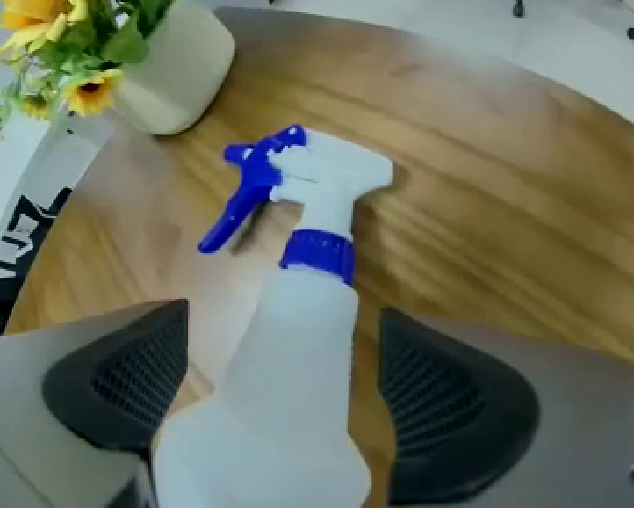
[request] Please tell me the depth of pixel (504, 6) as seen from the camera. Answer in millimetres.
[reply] 770 mm
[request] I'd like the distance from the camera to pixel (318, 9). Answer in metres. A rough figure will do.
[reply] 1.07 m
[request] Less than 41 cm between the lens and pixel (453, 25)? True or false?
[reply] false
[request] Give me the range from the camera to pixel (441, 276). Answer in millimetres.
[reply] 215 mm
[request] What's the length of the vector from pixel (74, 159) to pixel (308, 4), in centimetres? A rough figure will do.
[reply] 172 cm
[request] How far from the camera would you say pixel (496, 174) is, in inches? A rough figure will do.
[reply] 8 in
